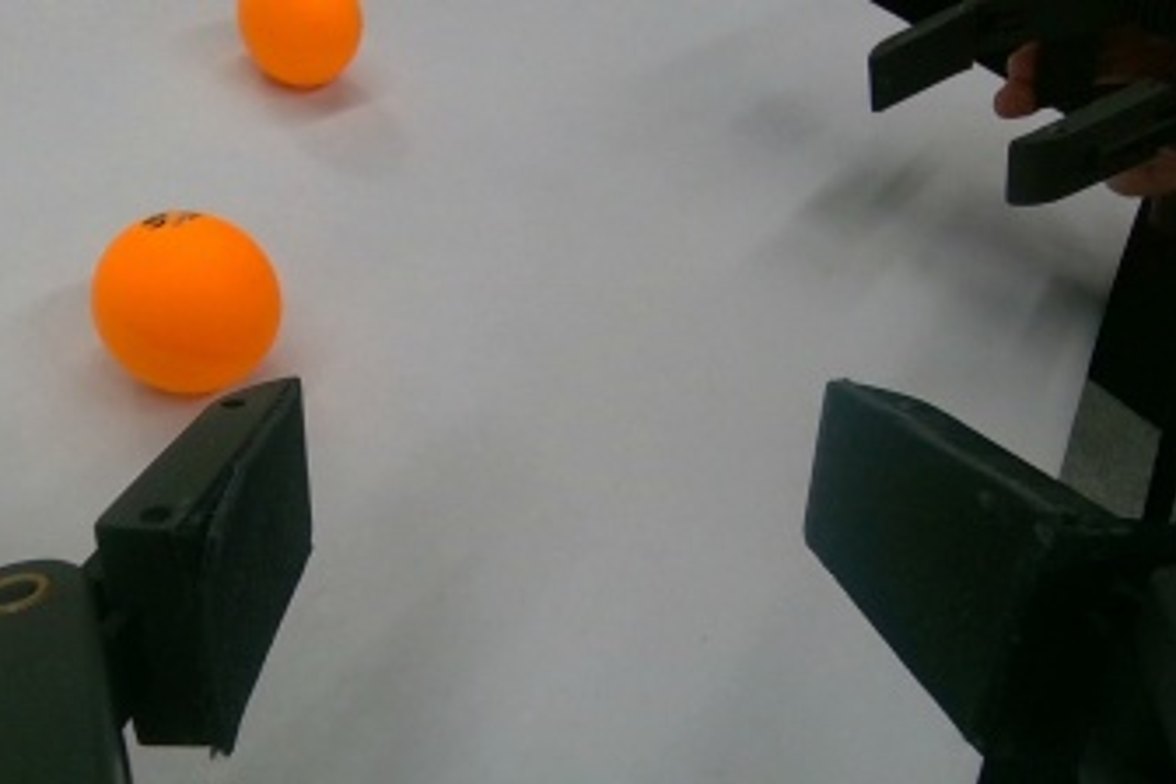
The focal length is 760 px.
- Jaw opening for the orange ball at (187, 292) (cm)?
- 3.8 centimeters
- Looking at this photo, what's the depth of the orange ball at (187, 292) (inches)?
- 6.1 inches
